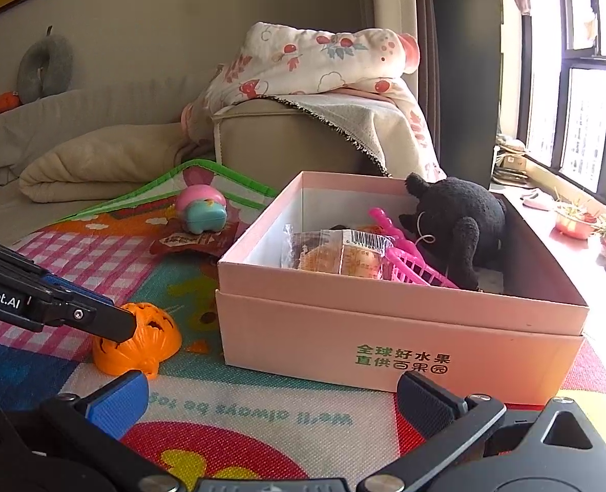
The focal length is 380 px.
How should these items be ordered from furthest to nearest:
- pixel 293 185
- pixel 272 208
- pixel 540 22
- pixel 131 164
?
pixel 540 22 > pixel 131 164 > pixel 293 185 > pixel 272 208

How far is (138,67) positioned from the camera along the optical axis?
119.2 centimetres

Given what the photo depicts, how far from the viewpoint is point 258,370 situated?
0.21 m

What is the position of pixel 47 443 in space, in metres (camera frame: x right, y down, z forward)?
(-0.060, 0.046, 0.067)

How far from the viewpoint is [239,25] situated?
1147mm

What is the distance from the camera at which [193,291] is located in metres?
0.29

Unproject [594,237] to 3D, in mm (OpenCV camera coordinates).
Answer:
(1720, -96, 1764)

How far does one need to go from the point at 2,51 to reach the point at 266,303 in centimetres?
186.7

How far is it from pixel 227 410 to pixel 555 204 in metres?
2.54

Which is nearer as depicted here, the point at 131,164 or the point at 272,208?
the point at 272,208

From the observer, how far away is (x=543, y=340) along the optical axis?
162 mm

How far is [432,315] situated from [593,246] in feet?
7.39

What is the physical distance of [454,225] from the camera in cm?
26.2

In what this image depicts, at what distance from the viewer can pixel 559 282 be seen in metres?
0.19

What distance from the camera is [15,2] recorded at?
104.9 cm

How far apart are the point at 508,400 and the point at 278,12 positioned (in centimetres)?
130.3

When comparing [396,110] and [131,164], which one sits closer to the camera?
[396,110]
